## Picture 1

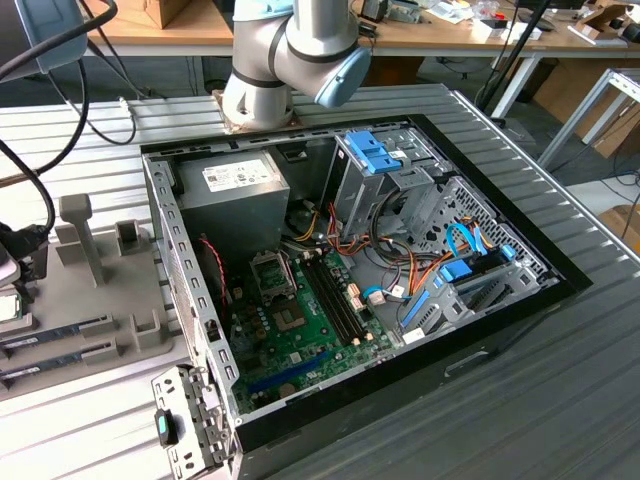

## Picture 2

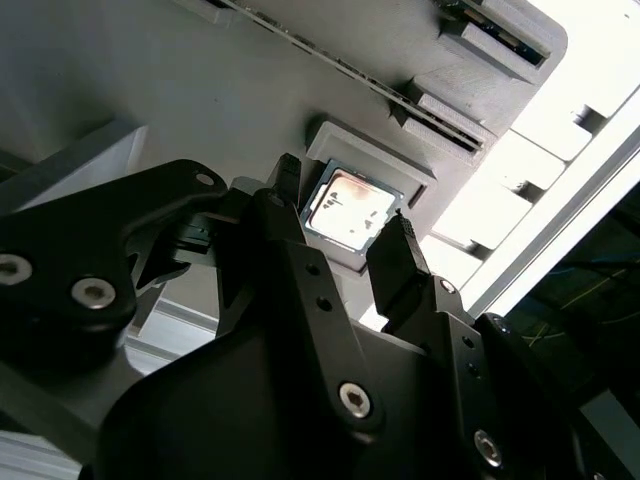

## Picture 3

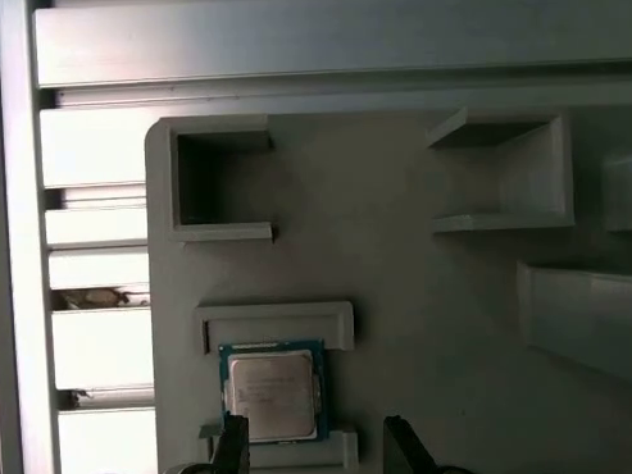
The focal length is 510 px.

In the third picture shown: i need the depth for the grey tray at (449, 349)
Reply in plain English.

The camera is 19.8 centimeters from the grey tray at (449, 349).

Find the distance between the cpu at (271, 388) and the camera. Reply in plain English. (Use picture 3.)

17.9 centimeters, roughly.

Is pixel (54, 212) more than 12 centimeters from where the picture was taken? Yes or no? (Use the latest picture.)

yes

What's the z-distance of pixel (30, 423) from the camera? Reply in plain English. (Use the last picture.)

19.3 centimeters, roughly.

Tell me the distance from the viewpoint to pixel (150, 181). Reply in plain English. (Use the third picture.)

Depth: 19.0 centimeters.

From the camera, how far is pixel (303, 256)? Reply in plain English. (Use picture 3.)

About 19.3 centimeters.

